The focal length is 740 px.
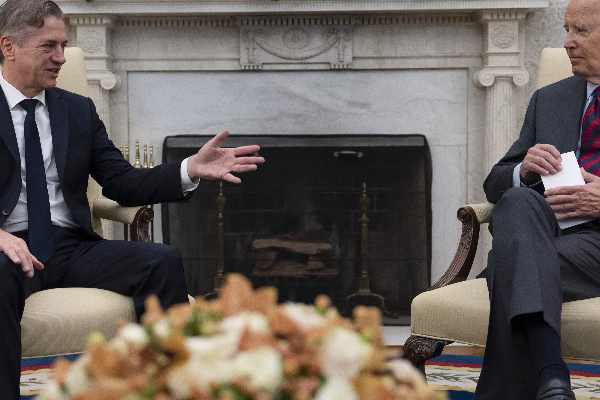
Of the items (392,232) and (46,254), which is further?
(392,232)

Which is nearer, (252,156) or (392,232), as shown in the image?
(252,156)

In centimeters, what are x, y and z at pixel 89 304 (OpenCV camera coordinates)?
(-56, 28, 194)

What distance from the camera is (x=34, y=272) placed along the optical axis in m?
2.03

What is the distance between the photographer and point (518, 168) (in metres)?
2.36

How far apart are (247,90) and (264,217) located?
2.25 ft

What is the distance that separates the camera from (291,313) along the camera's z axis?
0.73 metres

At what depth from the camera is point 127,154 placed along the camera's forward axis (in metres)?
3.89

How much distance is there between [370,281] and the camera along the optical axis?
3.97 meters

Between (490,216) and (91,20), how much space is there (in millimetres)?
2276

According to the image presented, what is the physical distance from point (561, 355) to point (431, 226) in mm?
2112

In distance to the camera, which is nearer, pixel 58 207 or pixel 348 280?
pixel 58 207

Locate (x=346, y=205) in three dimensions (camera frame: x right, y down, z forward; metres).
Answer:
(0.25, 0.03, 3.94)

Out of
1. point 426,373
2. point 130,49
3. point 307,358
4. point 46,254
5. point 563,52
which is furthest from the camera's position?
point 130,49

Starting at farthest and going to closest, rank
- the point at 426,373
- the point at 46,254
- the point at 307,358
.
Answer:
the point at 426,373, the point at 46,254, the point at 307,358

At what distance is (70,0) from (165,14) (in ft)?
1.55

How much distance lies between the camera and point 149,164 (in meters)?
3.87

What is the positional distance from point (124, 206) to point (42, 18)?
66 cm

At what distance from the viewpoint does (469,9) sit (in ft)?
12.1

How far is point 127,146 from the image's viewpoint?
389cm

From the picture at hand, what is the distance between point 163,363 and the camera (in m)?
0.71

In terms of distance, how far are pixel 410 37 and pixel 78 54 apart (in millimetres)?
1892

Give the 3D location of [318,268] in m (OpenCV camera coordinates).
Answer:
(0.10, 0.36, 3.93)
